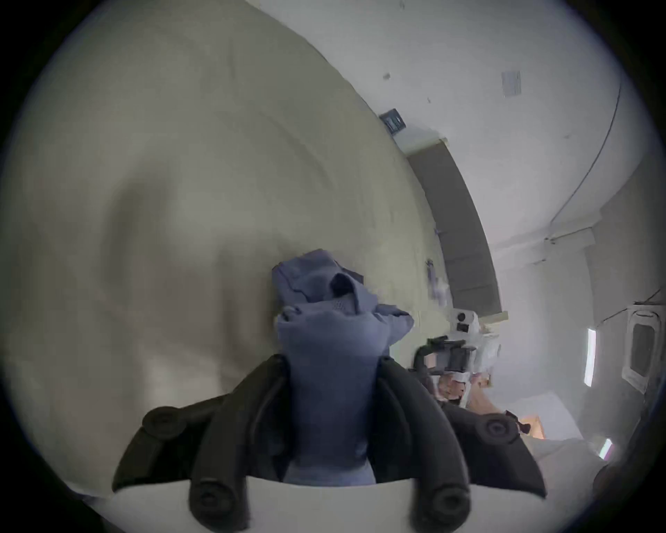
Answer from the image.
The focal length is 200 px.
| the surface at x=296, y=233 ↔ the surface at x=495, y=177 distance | 233.3 centimeters. |
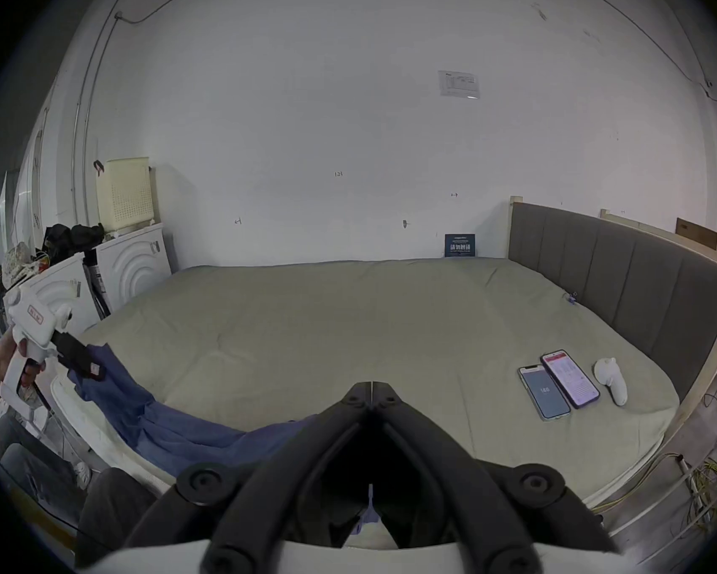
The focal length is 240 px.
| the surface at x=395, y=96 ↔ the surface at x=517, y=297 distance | 111.4 centimeters. |
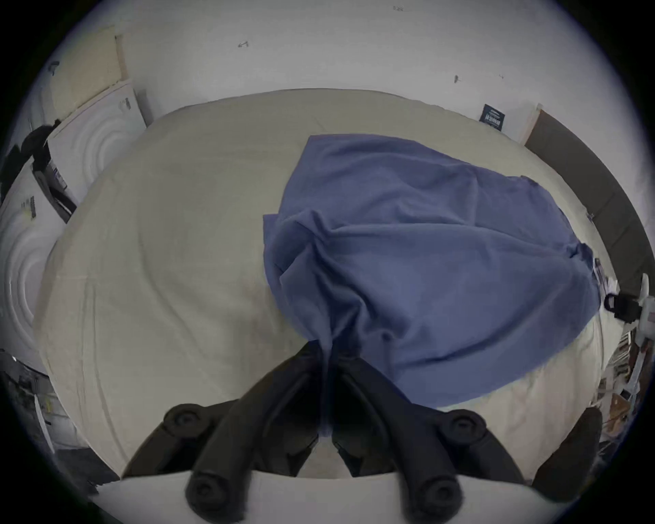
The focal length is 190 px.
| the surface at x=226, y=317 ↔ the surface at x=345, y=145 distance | 21.7 centimeters. |
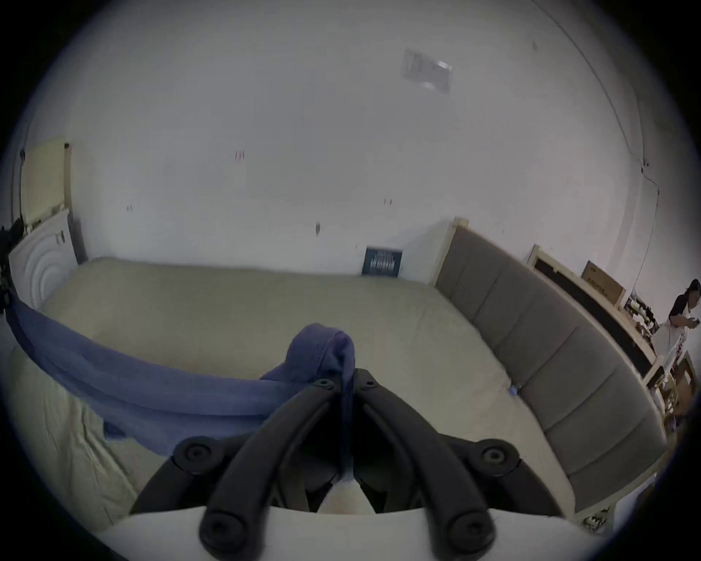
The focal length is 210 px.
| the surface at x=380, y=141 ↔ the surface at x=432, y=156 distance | 23.5 centimeters. |
